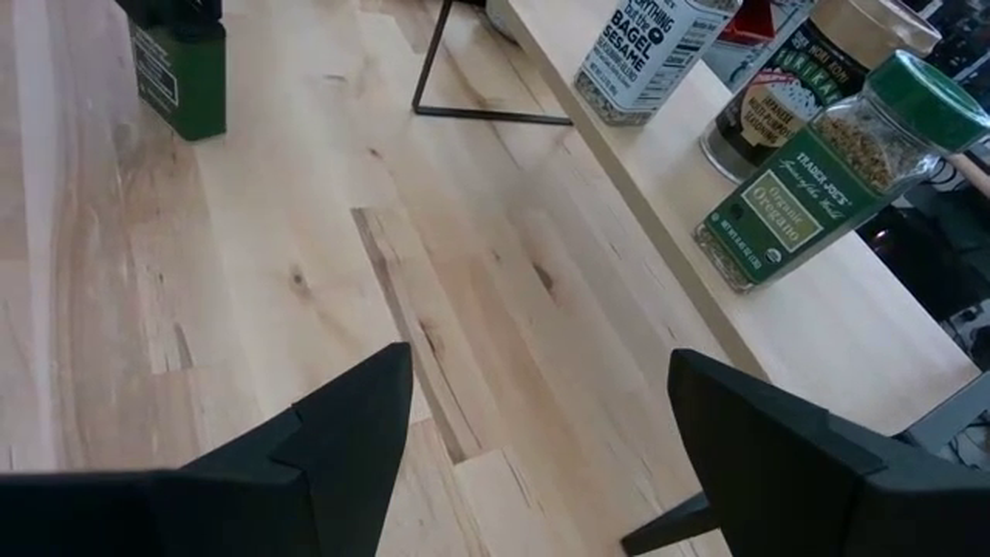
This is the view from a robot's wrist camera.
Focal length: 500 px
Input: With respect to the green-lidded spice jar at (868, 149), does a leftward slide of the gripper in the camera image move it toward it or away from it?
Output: away from it
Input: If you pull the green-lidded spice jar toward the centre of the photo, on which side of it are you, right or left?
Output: left
